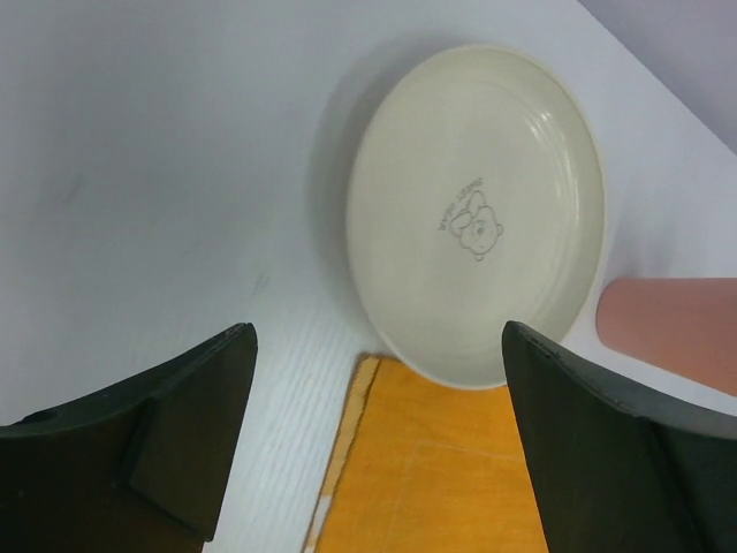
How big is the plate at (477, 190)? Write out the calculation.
True size ≈ 19.6 cm
Opposite edges: (475, 46), (475, 388)
Size in pixels = 388 - 46 = 342 px
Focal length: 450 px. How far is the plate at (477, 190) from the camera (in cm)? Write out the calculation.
Distance = focal length · true size / size in pixels = 450 · 19.6 / 342 = 25.8 cm
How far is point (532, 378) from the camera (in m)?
0.120
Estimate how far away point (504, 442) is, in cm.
31.7
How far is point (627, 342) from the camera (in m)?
0.338
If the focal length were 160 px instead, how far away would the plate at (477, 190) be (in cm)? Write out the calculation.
Distance = focal length · true size / size in pixels = 160 · 19.6 / 342 = 9.2 cm
